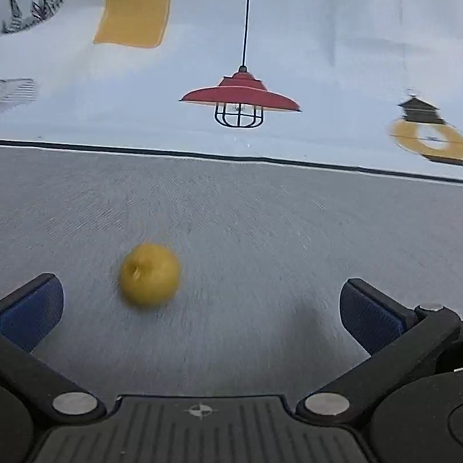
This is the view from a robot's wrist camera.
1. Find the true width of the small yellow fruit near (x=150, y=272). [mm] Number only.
25
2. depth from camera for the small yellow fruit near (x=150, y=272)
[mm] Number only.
171
